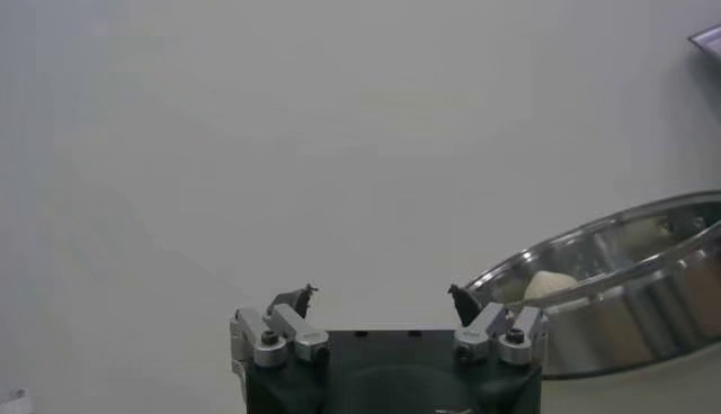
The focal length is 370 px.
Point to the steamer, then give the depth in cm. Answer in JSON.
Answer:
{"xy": [631, 295], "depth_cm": 27.4}

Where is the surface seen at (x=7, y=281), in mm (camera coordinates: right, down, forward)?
(-620, 128, 642)

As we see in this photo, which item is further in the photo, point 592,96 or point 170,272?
point 592,96

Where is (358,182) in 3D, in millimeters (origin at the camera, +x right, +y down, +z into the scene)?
(-7, -52, 747)

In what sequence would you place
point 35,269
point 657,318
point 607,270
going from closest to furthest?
point 657,318 → point 607,270 → point 35,269

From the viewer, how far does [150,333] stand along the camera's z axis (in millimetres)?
663

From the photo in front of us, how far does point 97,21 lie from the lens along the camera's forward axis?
2.339ft

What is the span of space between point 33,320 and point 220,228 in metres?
0.348

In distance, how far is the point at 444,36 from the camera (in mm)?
829

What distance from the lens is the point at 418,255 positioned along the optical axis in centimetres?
74.0

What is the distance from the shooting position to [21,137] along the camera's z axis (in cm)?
67.1

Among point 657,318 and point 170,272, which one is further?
point 170,272

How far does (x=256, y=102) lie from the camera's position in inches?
29.08

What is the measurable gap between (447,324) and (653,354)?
466 millimetres

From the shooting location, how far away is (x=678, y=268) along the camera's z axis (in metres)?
0.270

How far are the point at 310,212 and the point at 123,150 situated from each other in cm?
37.0

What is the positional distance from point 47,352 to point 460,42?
3.315 ft

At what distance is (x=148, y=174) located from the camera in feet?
2.276
